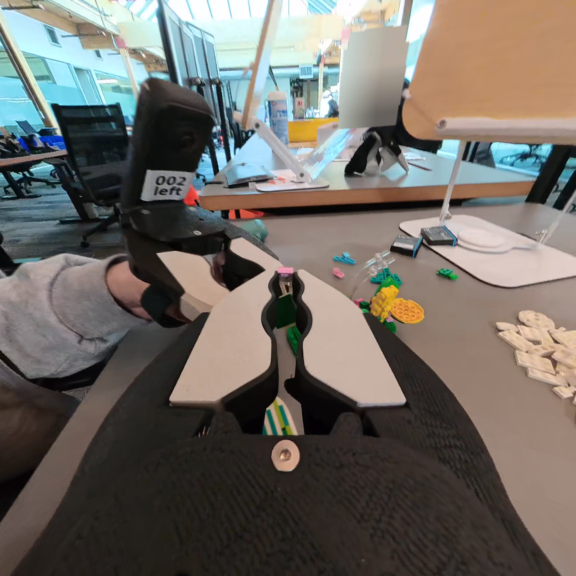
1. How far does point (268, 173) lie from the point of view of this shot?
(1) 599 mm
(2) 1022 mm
(1)
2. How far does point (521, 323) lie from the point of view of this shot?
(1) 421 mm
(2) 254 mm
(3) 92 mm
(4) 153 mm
(2)
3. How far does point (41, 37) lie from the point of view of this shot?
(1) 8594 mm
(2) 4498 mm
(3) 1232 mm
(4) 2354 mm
(2)
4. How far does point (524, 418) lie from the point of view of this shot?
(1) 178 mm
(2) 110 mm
(1)
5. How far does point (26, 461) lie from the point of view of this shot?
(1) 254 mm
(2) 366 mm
(1)
